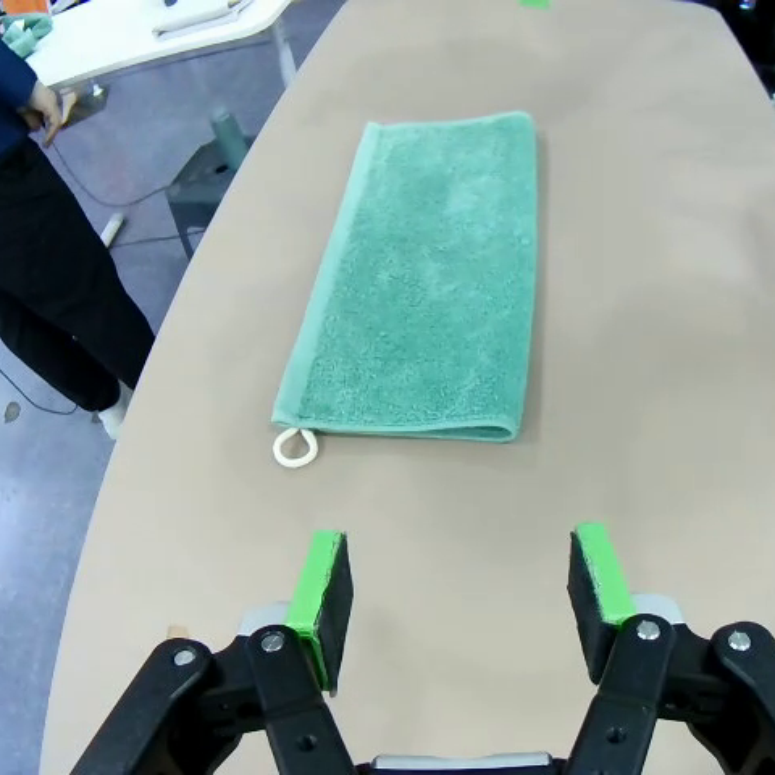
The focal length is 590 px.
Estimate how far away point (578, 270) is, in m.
0.451
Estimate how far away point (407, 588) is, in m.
0.339
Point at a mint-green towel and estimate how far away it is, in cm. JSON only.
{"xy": [414, 343], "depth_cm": 42.2}
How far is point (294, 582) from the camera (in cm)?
34.5
